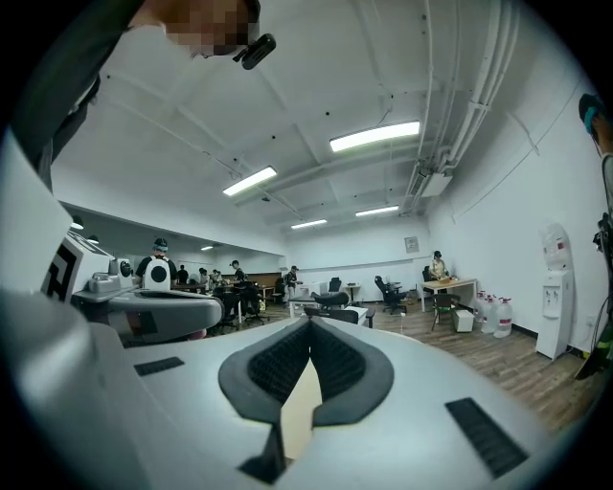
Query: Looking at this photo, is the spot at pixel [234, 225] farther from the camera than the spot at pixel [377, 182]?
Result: Yes.
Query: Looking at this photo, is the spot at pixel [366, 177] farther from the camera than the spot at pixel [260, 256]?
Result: No.
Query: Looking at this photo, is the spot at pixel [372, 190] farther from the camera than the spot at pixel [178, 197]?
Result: Yes.
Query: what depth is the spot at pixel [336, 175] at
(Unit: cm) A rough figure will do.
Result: Approximately 332 centimetres.
